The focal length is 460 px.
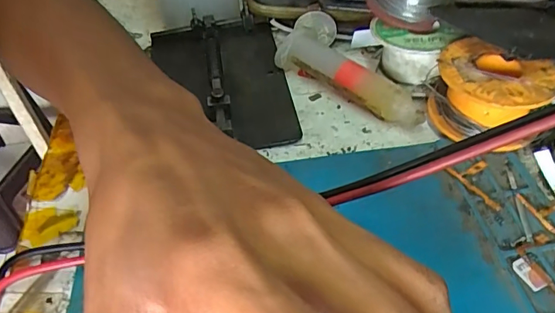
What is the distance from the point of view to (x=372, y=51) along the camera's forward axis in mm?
285

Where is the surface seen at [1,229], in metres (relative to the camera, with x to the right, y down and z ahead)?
(-0.757, 0.199, 1.267)

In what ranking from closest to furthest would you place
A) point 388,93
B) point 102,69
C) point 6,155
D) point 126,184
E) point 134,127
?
point 126,184 < point 134,127 < point 102,69 < point 388,93 < point 6,155

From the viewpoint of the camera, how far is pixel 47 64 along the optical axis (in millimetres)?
233

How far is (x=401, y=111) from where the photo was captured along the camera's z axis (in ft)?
0.755

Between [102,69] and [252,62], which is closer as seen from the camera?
[102,69]

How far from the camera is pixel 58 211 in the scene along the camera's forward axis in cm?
21.0

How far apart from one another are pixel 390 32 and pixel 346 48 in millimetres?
45

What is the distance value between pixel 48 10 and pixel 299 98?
0.152 m

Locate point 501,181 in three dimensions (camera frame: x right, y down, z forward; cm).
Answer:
(10.0, 1.1, 20.7)

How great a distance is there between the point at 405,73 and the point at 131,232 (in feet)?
0.578

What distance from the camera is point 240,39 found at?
0.983 ft

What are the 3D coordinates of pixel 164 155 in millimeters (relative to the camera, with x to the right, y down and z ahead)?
(-37, 0, 151)

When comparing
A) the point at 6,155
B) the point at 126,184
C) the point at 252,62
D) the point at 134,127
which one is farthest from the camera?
the point at 6,155

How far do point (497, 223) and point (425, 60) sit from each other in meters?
0.089

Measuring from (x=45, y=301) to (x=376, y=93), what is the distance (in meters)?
0.173

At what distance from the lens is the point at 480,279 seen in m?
0.174

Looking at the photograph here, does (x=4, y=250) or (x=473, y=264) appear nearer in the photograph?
(x=473, y=264)

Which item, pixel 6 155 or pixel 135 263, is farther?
pixel 6 155

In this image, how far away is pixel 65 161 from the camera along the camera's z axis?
0.759 feet

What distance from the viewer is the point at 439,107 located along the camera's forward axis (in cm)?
23.0

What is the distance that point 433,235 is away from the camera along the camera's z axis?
0.618 ft

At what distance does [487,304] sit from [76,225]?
0.555 ft
